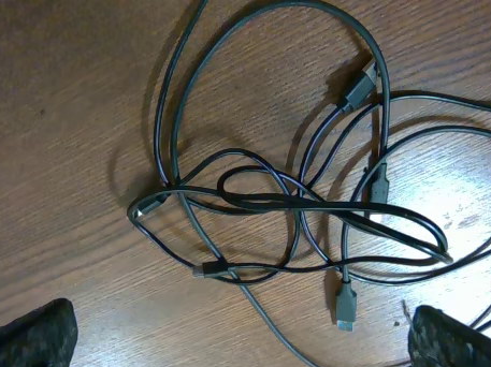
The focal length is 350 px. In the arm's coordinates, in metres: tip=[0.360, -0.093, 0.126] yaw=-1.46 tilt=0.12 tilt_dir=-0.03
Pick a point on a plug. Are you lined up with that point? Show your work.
Plug: pixel (346, 304)
Going straight down, the gripper lands at: (243, 181)
Gap right in the picture ~ 0.072 m
Gap up in the picture ~ -0.086 m
Picture right, in the arm's axes = (cos(yaw), sin(yaw)) = (cos(-1.46), sin(-1.46)) = (0.111, -0.994)
Picture up, in the arm's axes = (-sin(yaw), cos(yaw)) = (0.994, 0.111)
Move = gap right * picture right + gap up * picture up = 0.072 * (0.111, -0.994) + (-0.086) * (0.994, 0.111) = (-0.077, -0.081) m
Target = tip + move = (0.360, -0.093) + (-0.077, -0.081) = (0.283, -0.174) m
Length of the move = sqrt((-0.077)**2 + (-0.081)**2) = 0.112 m
Lined up (within 0.02 m)? 0.112 >= 0.02, so no
